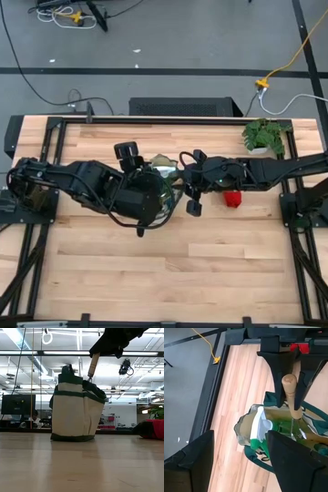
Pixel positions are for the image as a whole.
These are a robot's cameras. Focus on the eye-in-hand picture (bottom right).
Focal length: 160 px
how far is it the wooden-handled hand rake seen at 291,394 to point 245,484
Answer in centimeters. Around 35.1 centimetres.
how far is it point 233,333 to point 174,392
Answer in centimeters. Around 220.8 centimetres.
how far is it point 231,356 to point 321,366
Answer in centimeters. Around 48.1 centimetres.
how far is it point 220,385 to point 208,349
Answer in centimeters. Around 157.6 centimetres.
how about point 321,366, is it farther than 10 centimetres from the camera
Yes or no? Yes.
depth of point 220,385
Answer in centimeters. Around 61.0 centimetres.
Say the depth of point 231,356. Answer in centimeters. Around 61.7 centimetres.
